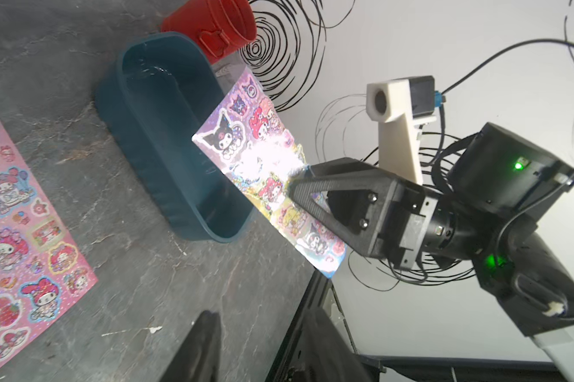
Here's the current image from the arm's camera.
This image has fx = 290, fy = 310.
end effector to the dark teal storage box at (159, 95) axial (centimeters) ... 32.8
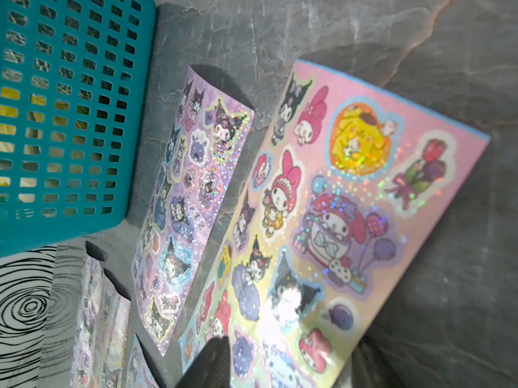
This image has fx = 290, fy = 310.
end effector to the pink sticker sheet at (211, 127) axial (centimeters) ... 10.0
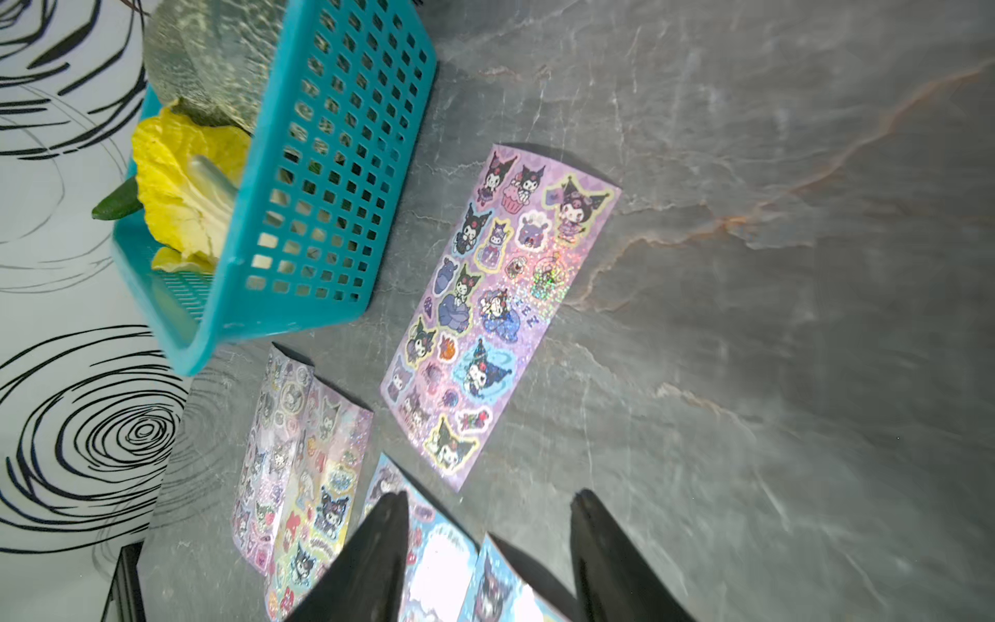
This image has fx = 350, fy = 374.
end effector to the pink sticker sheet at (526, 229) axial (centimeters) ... 12.4
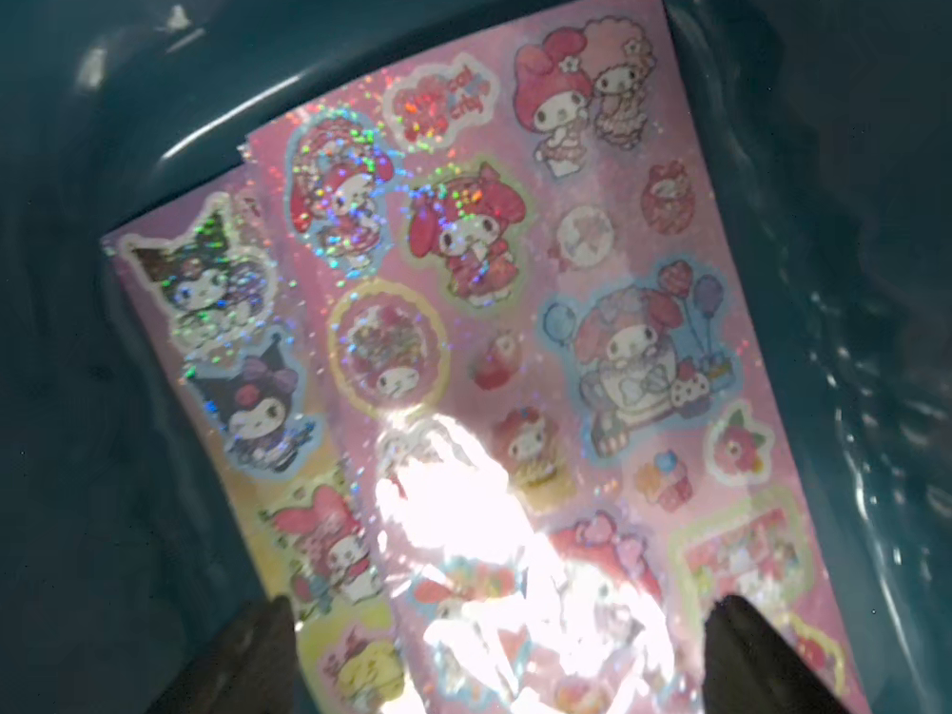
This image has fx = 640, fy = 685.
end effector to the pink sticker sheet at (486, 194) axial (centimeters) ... 5.5
